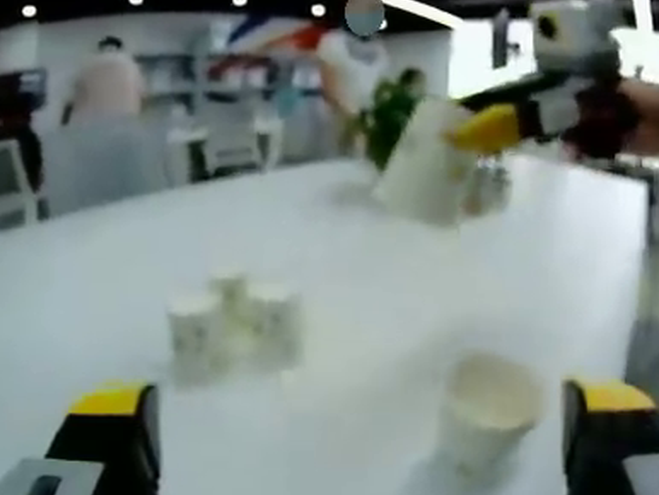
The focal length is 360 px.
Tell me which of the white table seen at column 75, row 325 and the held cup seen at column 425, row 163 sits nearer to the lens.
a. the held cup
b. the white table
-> a.
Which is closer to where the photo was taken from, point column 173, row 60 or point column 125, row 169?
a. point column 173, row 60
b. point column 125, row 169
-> b.
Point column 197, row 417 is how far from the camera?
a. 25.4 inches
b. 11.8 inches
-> b.
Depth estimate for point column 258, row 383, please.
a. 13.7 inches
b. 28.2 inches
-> a.
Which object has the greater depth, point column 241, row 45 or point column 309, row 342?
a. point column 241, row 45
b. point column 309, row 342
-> a.
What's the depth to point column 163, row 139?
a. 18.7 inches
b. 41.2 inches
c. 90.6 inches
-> b.
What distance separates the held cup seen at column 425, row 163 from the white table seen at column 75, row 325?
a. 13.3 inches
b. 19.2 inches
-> b.
